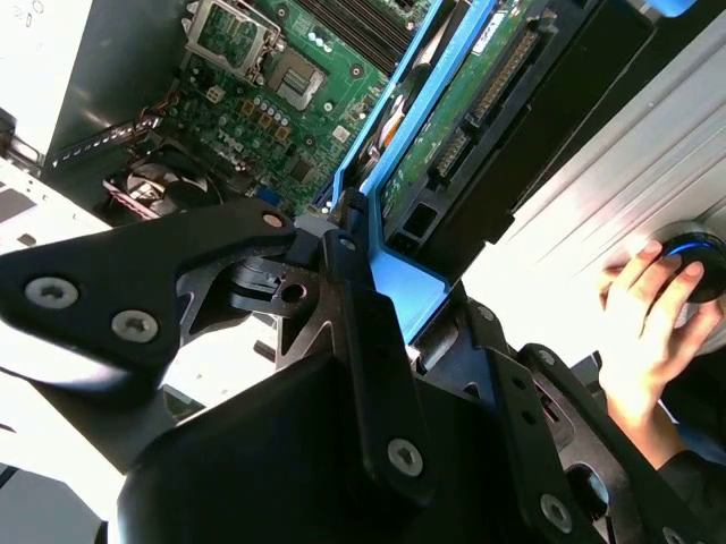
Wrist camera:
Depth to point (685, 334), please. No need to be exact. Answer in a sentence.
It's 44 cm away.
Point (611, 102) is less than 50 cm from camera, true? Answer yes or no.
yes
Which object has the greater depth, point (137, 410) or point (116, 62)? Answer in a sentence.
That would be point (116, 62).
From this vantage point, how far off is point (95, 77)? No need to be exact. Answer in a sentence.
I'd estimate 29 cm.
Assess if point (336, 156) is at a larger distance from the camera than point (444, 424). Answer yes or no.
yes
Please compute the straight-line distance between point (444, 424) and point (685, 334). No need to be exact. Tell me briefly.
About 47 cm.
